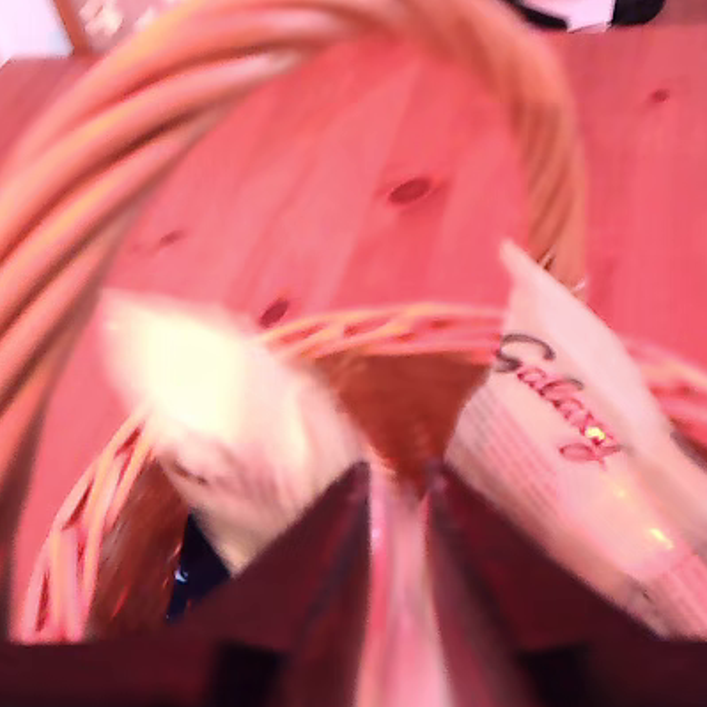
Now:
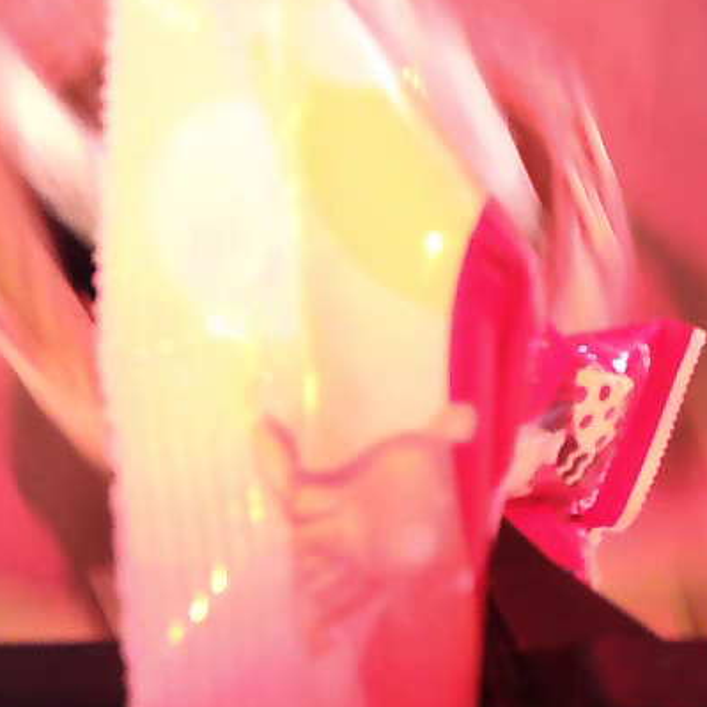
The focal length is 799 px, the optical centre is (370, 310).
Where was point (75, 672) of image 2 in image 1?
on the gripper
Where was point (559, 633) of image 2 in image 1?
on the gripper
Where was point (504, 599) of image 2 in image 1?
on the gripper
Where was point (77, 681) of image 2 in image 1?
on the gripper
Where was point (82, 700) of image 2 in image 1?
on the gripper
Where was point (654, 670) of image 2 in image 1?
on the gripper
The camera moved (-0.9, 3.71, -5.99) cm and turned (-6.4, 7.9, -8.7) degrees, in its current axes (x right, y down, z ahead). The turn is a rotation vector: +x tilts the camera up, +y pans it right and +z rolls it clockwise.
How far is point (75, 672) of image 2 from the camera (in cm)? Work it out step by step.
Match in image 1: it moves with the camera, so can't triangulate
Depth ~ 5.6 cm
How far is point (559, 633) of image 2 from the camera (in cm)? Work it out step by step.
Match in image 1: it moves with the camera, so can't triangulate
Depth ~ 8.0 cm
